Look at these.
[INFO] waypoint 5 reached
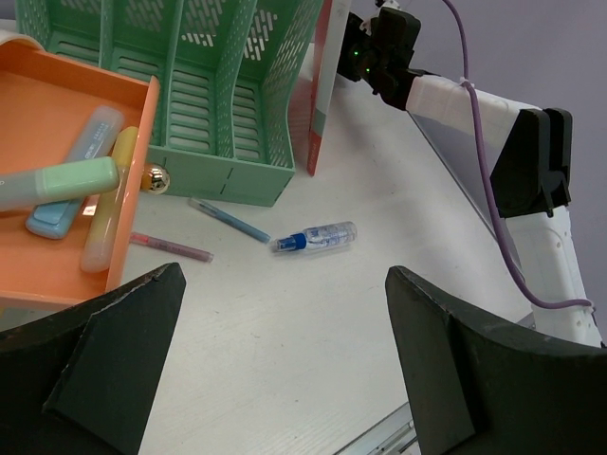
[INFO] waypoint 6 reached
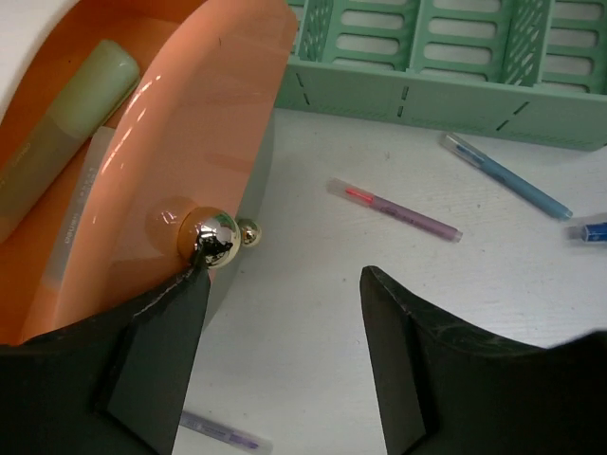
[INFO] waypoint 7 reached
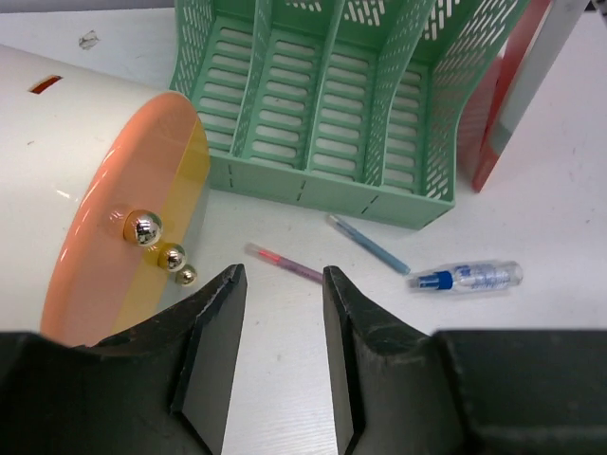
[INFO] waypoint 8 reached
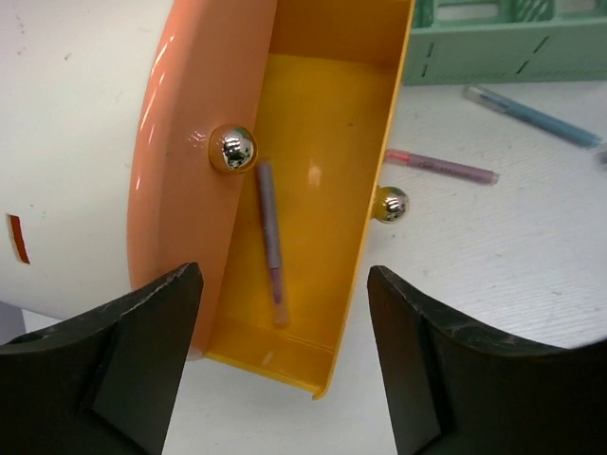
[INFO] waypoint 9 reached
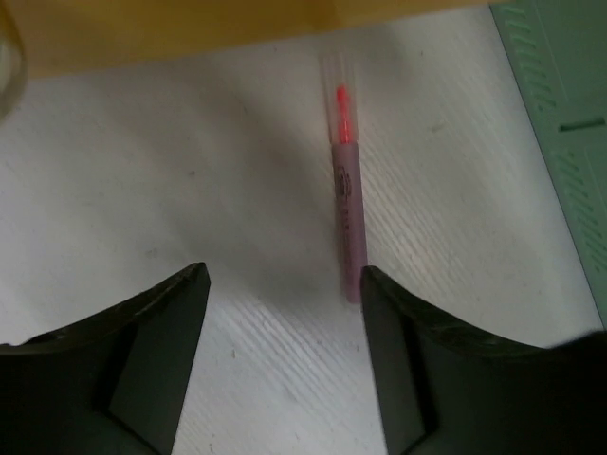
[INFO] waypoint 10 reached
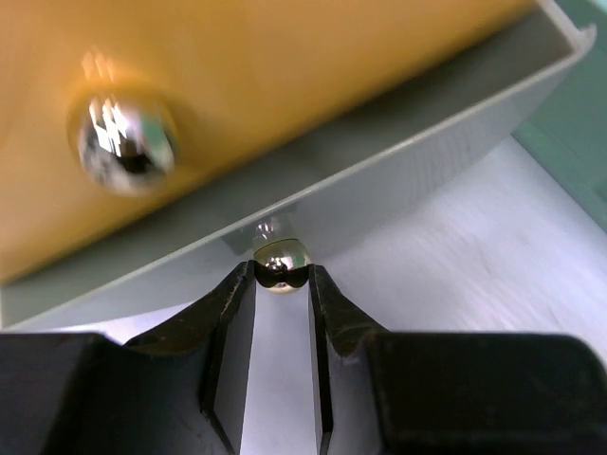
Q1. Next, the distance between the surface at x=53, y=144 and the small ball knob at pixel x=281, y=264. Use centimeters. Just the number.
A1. 8.0

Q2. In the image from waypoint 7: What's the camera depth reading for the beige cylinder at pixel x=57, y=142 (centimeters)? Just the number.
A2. 18.8

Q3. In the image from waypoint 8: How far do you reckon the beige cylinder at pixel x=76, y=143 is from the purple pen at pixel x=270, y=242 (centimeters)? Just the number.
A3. 15.5

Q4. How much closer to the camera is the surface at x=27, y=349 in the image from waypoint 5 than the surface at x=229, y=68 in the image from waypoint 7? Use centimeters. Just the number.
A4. 43.6

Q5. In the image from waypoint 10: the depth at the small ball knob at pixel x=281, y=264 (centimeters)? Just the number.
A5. 13.8

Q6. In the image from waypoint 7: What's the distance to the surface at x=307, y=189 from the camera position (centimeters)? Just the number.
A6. 41.3

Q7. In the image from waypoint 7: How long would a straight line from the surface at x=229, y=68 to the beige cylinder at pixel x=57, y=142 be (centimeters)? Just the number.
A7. 36.1

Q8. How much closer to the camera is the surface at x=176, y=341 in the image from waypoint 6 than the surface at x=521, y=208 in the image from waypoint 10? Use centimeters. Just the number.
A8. 5.7

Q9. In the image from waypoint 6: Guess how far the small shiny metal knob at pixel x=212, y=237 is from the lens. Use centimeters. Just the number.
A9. 12.9

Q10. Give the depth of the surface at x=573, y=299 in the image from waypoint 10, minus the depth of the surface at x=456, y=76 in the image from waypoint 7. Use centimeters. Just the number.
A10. -29.1

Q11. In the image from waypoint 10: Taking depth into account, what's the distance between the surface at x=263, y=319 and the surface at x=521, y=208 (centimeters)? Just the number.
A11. 14.0

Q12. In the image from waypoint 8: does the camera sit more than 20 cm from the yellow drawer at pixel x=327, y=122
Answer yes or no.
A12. yes

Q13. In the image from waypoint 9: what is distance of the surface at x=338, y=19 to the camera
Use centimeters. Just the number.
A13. 16.6

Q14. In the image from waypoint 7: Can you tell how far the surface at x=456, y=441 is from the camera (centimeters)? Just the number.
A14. 3.2

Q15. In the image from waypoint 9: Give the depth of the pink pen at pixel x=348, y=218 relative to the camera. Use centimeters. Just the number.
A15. 17.6

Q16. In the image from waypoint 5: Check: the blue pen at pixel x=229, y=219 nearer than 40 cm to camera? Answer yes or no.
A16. no

